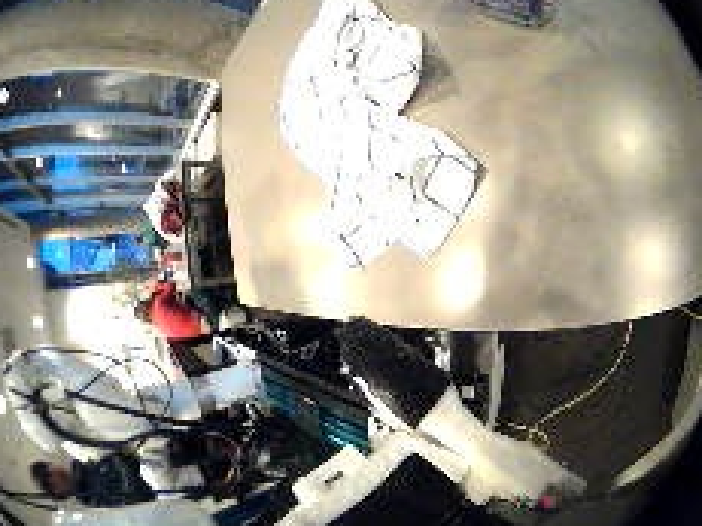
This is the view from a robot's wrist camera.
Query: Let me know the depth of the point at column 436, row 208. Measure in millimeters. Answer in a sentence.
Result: From the lens, the point at column 436, row 208 is about 260 mm away.
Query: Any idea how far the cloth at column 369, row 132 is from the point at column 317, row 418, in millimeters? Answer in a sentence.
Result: The 3D distance between the cloth at column 369, row 132 and the point at column 317, row 418 comes to 474 mm.
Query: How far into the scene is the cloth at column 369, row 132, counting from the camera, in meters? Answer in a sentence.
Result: Along the camera's viewing axis, the cloth at column 369, row 132 is 0.27 m out.
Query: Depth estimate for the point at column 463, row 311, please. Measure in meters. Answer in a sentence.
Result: The depth of the point at column 463, row 311 is 0.26 m.
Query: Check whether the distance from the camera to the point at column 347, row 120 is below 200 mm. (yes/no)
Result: No.
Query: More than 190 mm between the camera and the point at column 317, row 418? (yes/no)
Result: Yes.
